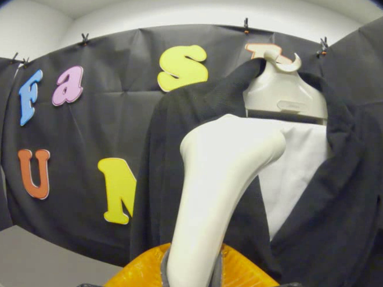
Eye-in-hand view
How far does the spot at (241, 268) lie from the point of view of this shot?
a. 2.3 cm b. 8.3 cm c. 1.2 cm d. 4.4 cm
b
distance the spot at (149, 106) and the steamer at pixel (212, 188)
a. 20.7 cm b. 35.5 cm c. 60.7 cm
c
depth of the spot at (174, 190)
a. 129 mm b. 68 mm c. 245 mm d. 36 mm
c
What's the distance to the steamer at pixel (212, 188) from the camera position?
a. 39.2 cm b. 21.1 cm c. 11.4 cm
c
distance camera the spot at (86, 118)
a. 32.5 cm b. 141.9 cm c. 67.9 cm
c
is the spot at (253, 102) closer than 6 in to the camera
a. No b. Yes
a
